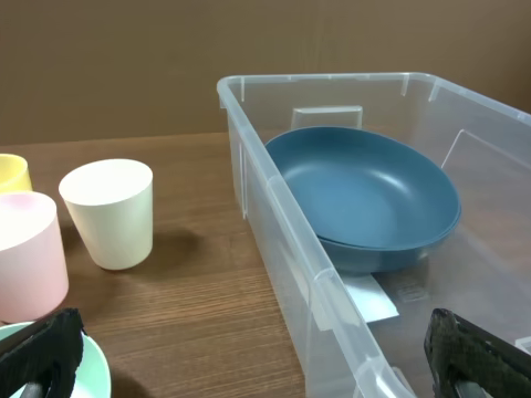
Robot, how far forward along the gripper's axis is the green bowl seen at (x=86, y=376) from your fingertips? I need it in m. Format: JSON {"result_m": 0.084}
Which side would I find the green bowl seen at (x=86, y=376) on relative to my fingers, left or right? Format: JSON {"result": "left"}
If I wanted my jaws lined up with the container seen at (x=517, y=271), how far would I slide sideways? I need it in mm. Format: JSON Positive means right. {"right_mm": 251}
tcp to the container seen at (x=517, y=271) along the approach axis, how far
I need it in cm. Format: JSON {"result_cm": 20.7}
